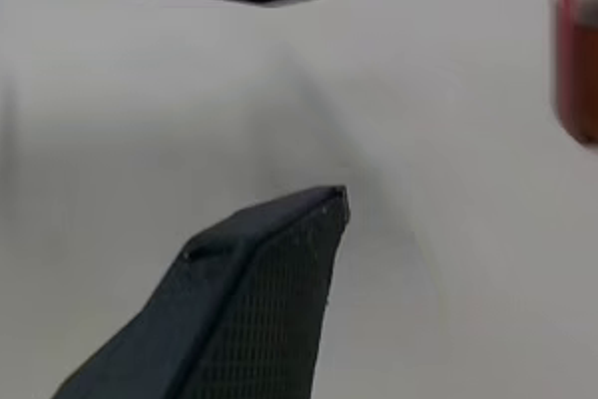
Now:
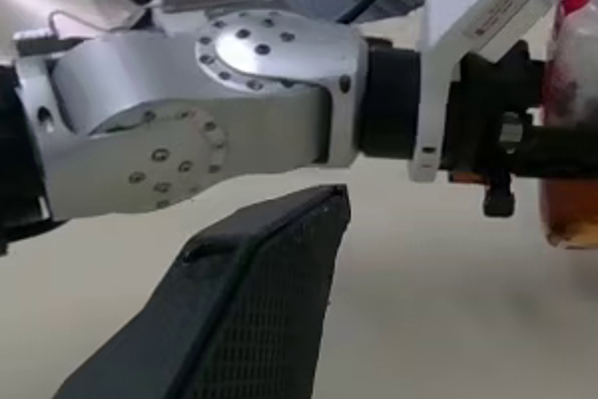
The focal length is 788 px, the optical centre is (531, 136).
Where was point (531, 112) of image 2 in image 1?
moved
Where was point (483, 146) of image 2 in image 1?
moved
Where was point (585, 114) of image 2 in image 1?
moved
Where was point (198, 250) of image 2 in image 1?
on the gripper
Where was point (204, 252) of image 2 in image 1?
on the gripper
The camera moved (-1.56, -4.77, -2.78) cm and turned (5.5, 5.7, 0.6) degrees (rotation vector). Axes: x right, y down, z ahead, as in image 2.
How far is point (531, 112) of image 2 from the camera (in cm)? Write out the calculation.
In image 1: it moved, so can't triangulate
Depth ~ 35.3 cm
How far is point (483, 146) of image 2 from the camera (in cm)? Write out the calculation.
In image 1: it moved, so can't triangulate
Depth ~ 34.7 cm
